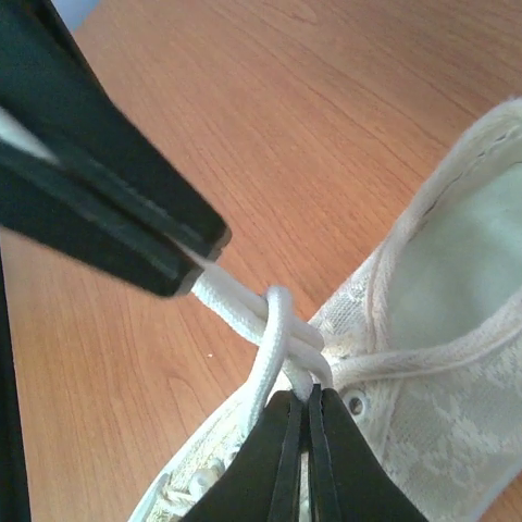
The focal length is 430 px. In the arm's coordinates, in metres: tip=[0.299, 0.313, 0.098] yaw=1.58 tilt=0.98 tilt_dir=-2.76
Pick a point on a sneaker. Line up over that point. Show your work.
Sneaker: pixel (486, 332)
Where the gripper would land: (304, 411)
Error right in the picture ≈ 0.039 m
Error up in the picture ≈ 0.017 m
Picture right, in the arm's axes = (cos(yaw), sin(yaw)) = (cos(1.58), sin(1.58)) = (-0.009, 1.000)
Picture up, in the arm's axes = (-sin(yaw), cos(yaw)) = (-1.000, -0.009)
Move = error right × picture right + error up × picture up = 0.039 × (-0.009, 1.000) + 0.017 × (-1.000, -0.009) = (-0.017, 0.039) m
New position = tip + move = (0.299, 0.313) + (-0.017, 0.039) = (0.282, 0.352) m
Length of the move = √((-0.017)² + 0.039²) = 0.043 m
Lined up already (within 0.02 m)? 0.043 ≥ 0.02, so no
